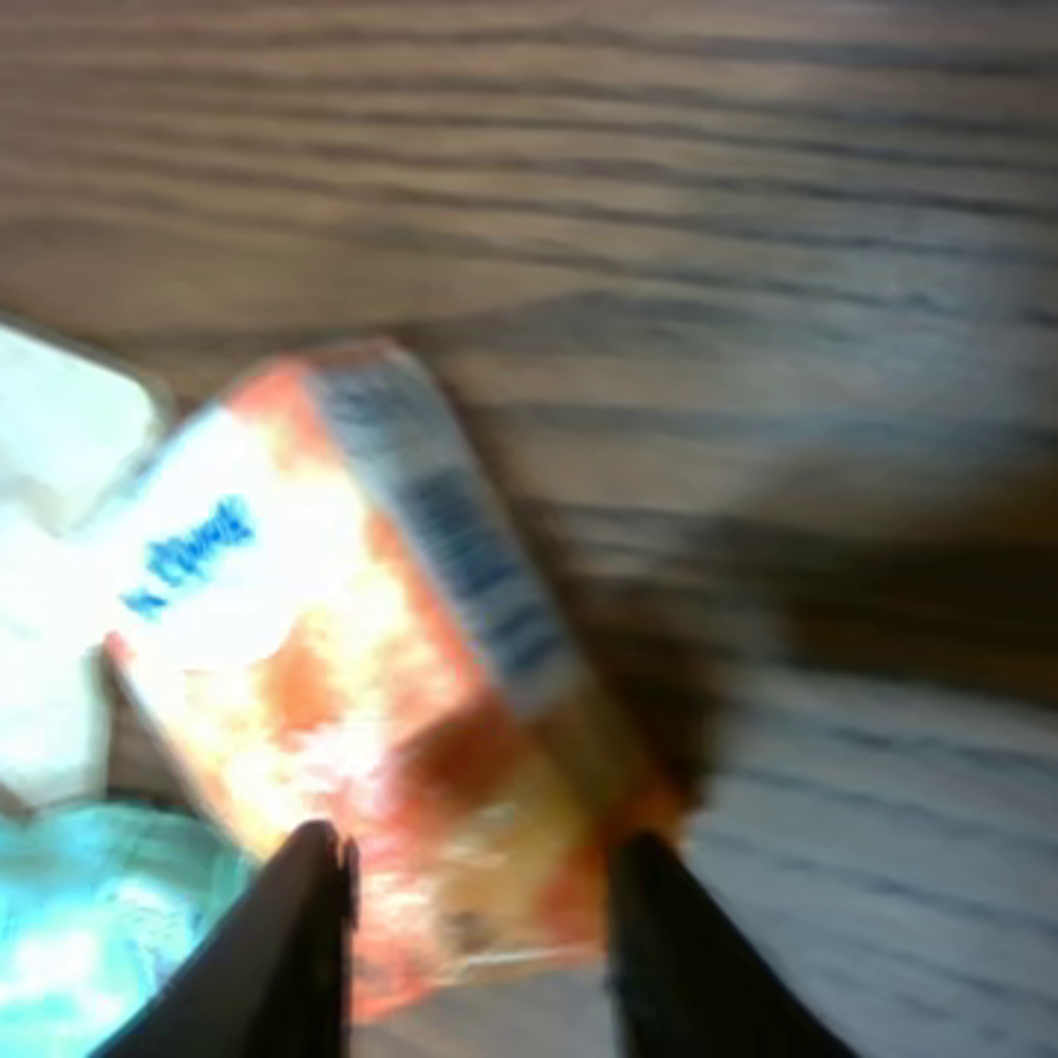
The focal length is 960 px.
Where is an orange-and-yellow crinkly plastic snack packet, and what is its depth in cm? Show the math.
Pixel: (354, 671)
Opposite edges: (209, 412), (533, 968)
Apparent size = √((533 - 209)² + (968 - 412)²) = 644 px
Physical size ≈ 7.3 cm
Distance from the camera = focal length · physical size / apparent size = 960 · 7.3 / 644 = 10.9 cm
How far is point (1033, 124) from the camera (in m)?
0.09
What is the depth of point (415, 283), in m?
0.12
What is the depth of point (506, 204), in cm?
11.4
